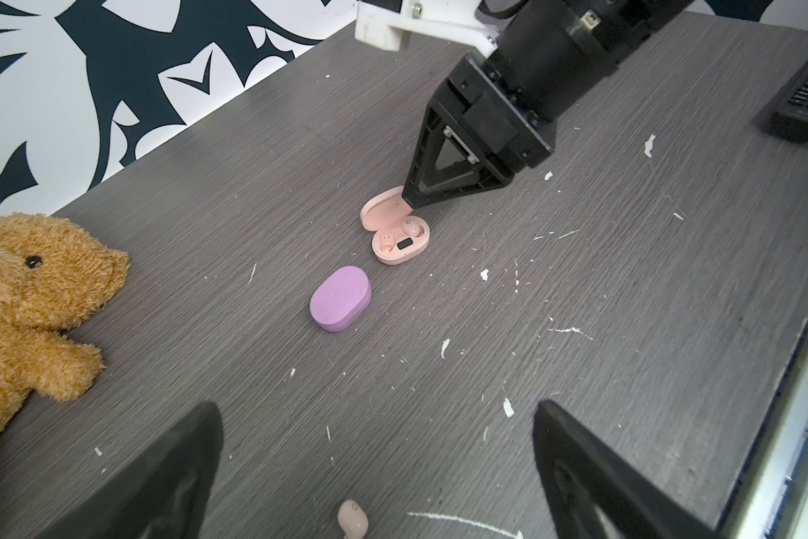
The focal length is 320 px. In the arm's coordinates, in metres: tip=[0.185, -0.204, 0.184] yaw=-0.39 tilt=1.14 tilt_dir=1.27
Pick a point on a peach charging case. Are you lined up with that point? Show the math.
Peach charging case: at (388, 219)
Spot straight below the gripper: (417, 473)
Gap right in the picture ≈ -0.006 m
Gap up in the picture ≈ 0.194 m
Picture right, in the arm's axes = (cos(yaw), sin(yaw)) = (cos(-0.39), sin(-0.39)) = (0.925, -0.380)
Picture up, in the arm's axes = (-sin(yaw), cos(yaw)) = (0.380, 0.925)
Move = gap right × picture right + gap up × picture up = -0.006 × (0.925, -0.380) + 0.194 × (0.380, 0.925) = (0.068, 0.182) m
New position = tip + move = (0.185, -0.204) + (0.068, 0.182) = (0.253, -0.022) m
Distance to move = √(0.068² + 0.182²) = 0.194 m
Lined up (within 0.02 m)? 0.194 ≥ 0.02, so no
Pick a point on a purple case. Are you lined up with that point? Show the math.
Purple case: at (340, 300)
Spot straight below the gripper: (417, 473)
Gap right in the picture ≈ -0.054 m
Gap up in the picture ≈ 0.120 m
Picture right, in the arm's axes = (cos(yaw), sin(yaw)) = (cos(-0.39), sin(-0.39)) = (0.925, -0.380)
Picture up, in the arm's axes = (-sin(yaw), cos(yaw)) = (0.380, 0.925)
Move = gap right × picture right + gap up × picture up = -0.054 × (0.925, -0.380) + 0.120 × (0.380, 0.925) = (-0.004, 0.132) m
New position = tip + move = (0.185, -0.204) + (-0.004, 0.132) = (0.181, -0.072) m
Distance to move = √((-0.004)² + 0.132²) = 0.132 m
Lined up (within 0.02 m)? 0.132 ≥ 0.02, so no
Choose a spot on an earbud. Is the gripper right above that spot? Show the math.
Earbud: at (353, 520)
Spot straight below the gripper: (417, 473)
Gap right in the picture ≈ -0.043 m
Gap up in the picture ≈ -0.023 m
Picture right, in the arm's axes = (cos(yaw), sin(yaw)) = (cos(-0.39), sin(-0.39)) = (0.925, -0.380)
Picture up, in the arm's axes = (-sin(yaw), cos(yaw)) = (0.380, 0.925)
Move = gap right × picture right + gap up × picture up = -0.043 × (0.925, -0.380) + (-0.023) × (0.380, 0.925) = (-0.049, -0.005) m
New position = tip + move = (0.185, -0.204) + (-0.049, -0.005) = (0.136, -0.209) m
Distance to move = √((-0.049)² + (-0.005)²) = 0.049 m
Lined up (within 0.02 m)? 0.049 ≥ 0.02, so no
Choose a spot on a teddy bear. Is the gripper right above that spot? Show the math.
Teddy bear: at (20, 279)
Spot straight below the gripper: (417, 473)
Gap right in the picture ≈ -0.344 m
Gap up in the picture ≈ 0.141 m
Picture right, in the arm's axes = (cos(yaw), sin(yaw)) = (cos(-0.39), sin(-0.39)) = (0.925, -0.380)
Picture up, in the arm's axes = (-sin(yaw), cos(yaw)) = (0.380, 0.925)
Move = gap right × picture right + gap up × picture up = -0.344 × (0.925, -0.380) + 0.141 × (0.380, 0.925) = (-0.265, 0.261) m
New position = tip + move = (0.185, -0.204) + (-0.265, 0.261) = (-0.080, 0.057) m
Distance to move = √((-0.265)² + 0.261²) = 0.372 m
Lined up (within 0.02 m)? 0.372 ≥ 0.02, so no
